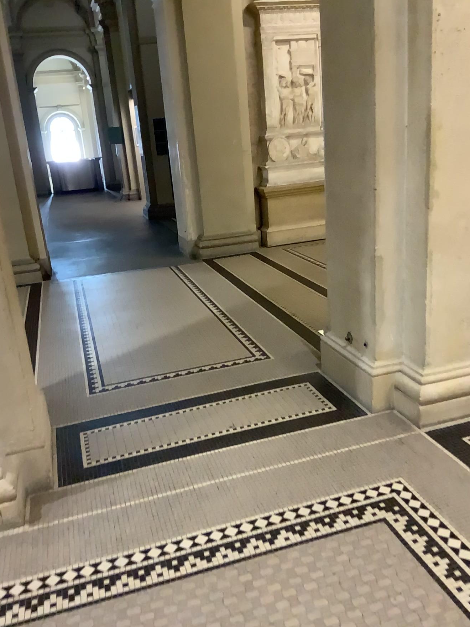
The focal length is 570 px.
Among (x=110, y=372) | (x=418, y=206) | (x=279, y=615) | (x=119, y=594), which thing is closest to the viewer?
(x=279, y=615)

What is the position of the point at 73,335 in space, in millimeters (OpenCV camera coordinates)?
(-1305, 173, 4591)

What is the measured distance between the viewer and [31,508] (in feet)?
8.18

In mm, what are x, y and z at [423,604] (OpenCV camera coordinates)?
(605, 935, 1847)

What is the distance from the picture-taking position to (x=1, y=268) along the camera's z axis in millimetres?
2372

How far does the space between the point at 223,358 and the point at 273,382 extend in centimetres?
54

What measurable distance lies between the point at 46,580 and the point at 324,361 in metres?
2.02

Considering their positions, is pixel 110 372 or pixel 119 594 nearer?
pixel 119 594

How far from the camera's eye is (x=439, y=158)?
102 inches

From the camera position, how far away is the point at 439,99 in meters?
2.54

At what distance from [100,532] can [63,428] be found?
101cm

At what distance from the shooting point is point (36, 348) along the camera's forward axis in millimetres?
4379

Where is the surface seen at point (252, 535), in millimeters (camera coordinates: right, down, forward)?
(68, 855, 2209)

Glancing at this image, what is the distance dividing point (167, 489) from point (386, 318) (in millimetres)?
1398

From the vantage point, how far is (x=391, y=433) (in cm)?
282

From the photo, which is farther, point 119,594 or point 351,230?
point 351,230

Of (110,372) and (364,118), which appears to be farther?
(110,372)

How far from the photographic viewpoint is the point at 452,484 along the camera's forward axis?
2.41m

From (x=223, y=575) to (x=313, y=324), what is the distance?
2.71 meters

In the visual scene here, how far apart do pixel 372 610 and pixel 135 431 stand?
5.25 ft

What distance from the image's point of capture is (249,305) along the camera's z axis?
4.94 m

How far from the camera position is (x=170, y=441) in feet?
9.64

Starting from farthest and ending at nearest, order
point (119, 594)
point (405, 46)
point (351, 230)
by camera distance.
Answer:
point (351, 230)
point (405, 46)
point (119, 594)
